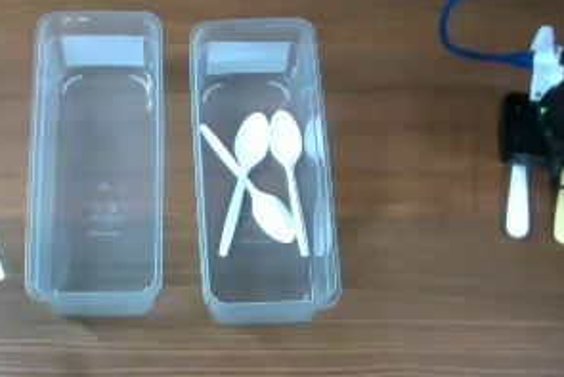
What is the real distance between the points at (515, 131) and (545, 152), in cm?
3.6
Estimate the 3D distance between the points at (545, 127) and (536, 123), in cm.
1.8
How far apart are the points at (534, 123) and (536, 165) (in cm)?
5.0
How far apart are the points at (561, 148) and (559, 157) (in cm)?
2.3
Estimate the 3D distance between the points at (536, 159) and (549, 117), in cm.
5.7
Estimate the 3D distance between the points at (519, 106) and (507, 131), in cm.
2.9
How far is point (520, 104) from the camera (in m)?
0.876
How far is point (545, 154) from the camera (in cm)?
86.6
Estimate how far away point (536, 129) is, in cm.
85.2
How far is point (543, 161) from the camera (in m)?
0.871
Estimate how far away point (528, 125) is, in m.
0.868
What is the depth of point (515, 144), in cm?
86.8
